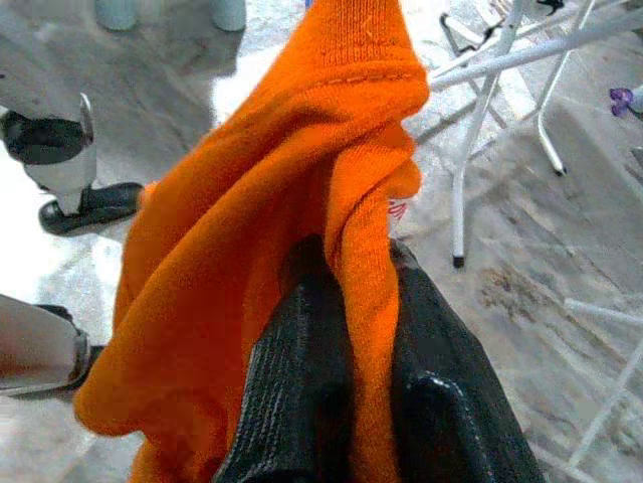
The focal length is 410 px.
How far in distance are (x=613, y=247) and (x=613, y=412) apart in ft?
1.42

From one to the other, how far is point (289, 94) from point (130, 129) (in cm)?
91.6

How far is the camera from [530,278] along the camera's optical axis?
40.07 inches

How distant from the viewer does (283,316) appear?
0.06 m

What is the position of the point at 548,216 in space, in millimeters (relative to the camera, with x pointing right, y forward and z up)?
(616, 1094, 53)

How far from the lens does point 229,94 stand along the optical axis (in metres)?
0.95

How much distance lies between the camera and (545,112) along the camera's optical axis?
1220mm

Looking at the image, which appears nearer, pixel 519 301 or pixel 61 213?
pixel 61 213

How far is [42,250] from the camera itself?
754 mm

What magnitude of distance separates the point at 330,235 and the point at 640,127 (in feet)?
5.44

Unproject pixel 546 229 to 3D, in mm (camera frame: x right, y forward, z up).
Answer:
(601, 1079, 18)

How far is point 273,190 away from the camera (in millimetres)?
77

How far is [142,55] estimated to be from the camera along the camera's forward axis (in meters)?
0.93

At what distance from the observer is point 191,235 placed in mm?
88

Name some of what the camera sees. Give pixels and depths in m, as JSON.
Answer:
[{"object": "orange cloth", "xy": [270, 200], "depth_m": 0.080}]

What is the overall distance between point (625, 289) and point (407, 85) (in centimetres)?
130.9

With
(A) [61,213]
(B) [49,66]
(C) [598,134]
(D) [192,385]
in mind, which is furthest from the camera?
(C) [598,134]

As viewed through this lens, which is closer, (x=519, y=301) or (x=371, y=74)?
(x=371, y=74)
